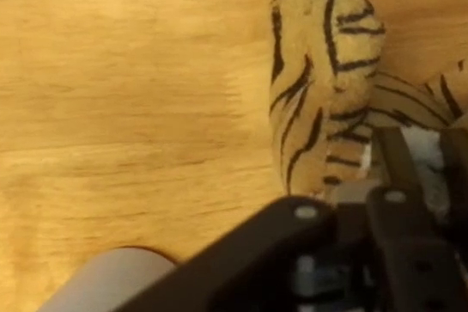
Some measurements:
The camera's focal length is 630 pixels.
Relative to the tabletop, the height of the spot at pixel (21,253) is 0.0 cm.
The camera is 25.1 cm above the tabletop.
